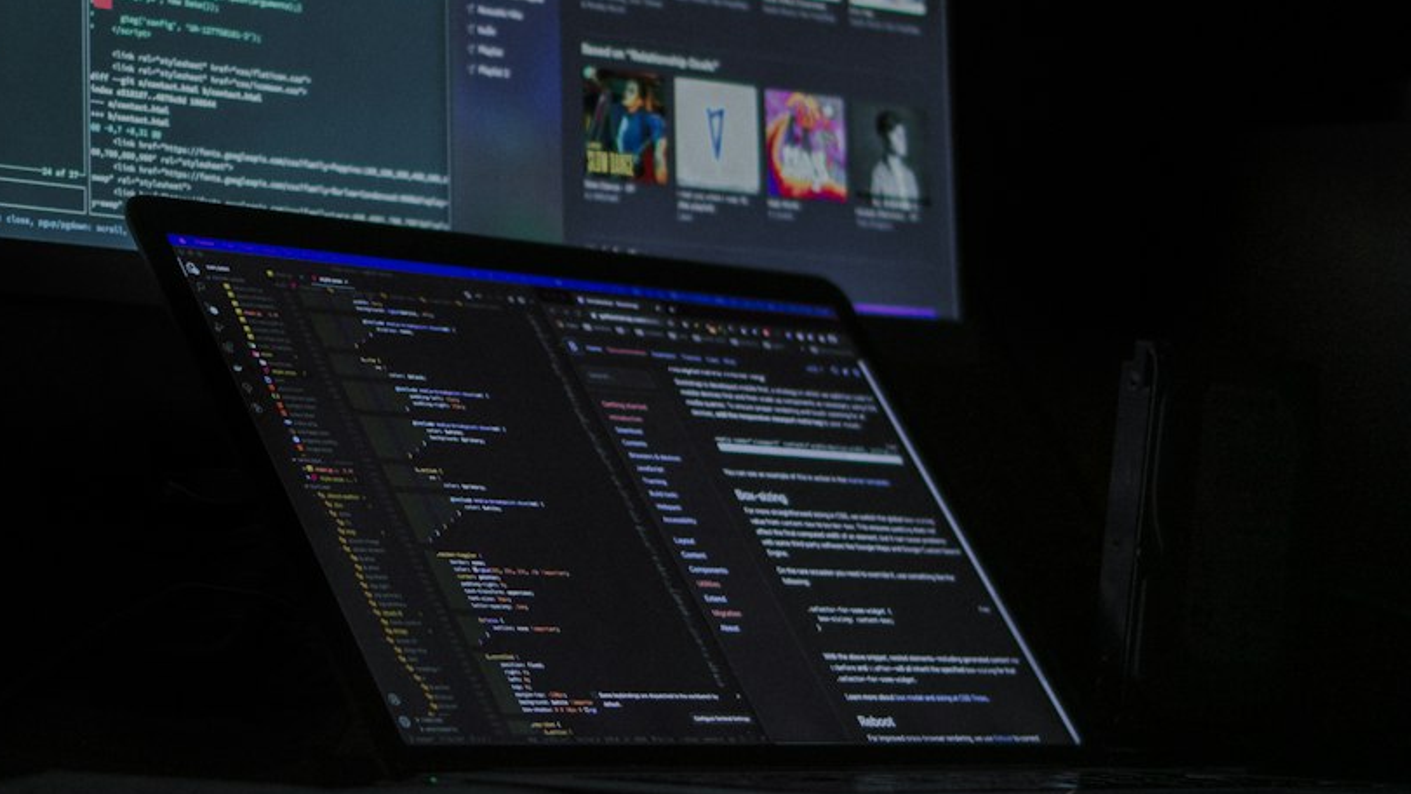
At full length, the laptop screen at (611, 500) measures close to 0.38m.
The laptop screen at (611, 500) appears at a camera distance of 1.38m.
